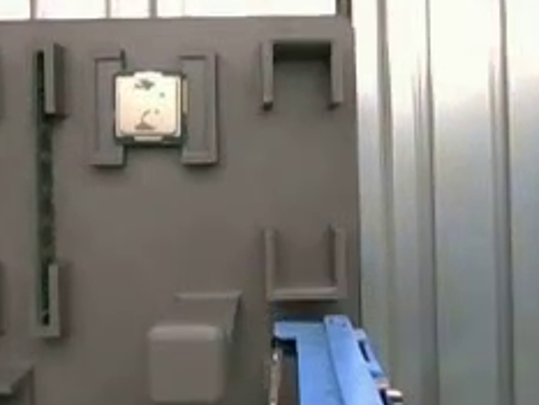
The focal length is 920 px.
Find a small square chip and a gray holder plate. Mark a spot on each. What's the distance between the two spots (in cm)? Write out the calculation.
Small square chip: at (149, 102), depth ~ 45.7 cm
Gray holder plate: at (156, 239), depth ~ 47.0 cm
Difference across the image ~ 6.9 cm
Depth difference = 47.0 - 45.7 = 1.3 cm
Distance = sqrt(difference across the image**2 + depth difference**2) = sqrt(6.9**2 + 1.3**2) = 7.0 cm
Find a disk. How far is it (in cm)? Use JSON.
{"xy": [327, 387], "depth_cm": 18.6}
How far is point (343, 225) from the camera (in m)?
0.472
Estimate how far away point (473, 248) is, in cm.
48.0
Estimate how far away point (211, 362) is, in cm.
33.3
